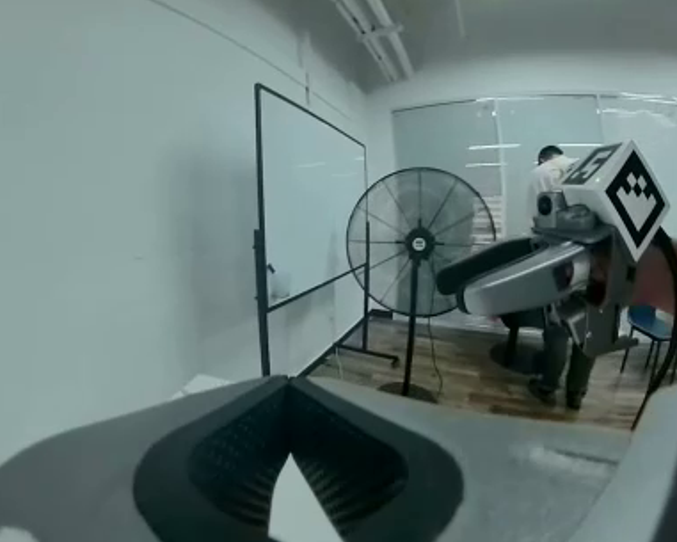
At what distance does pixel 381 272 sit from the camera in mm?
1502

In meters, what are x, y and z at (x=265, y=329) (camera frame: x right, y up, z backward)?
(-0.273, -0.230, -0.997)

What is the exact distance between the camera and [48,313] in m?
0.51

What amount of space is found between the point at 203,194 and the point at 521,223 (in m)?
2.66

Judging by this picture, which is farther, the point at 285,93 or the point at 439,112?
the point at 439,112

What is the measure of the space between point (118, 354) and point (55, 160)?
0.68 meters

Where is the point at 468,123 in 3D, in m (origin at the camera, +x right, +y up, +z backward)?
(1.319, 1.391, -2.350)

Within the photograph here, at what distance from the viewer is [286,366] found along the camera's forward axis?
165.1 cm

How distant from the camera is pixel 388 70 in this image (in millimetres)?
2271

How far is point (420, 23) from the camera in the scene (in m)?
2.22

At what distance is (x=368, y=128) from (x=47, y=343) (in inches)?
121.24

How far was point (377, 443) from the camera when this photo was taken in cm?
7.7

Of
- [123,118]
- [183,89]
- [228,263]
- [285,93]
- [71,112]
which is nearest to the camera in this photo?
[71,112]

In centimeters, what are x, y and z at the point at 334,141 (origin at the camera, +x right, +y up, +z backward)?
(-0.2, 73.1, -142.0)

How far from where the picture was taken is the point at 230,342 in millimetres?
1225

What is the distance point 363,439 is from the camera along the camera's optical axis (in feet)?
0.26

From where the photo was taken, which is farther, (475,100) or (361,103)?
(361,103)

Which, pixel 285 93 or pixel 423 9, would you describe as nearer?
pixel 285 93

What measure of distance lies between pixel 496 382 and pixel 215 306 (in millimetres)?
1915

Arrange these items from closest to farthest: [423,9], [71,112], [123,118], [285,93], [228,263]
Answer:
[71,112], [123,118], [228,263], [285,93], [423,9]

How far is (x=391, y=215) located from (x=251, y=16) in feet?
4.64

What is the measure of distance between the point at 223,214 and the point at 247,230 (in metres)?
0.18

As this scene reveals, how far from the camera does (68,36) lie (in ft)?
1.25
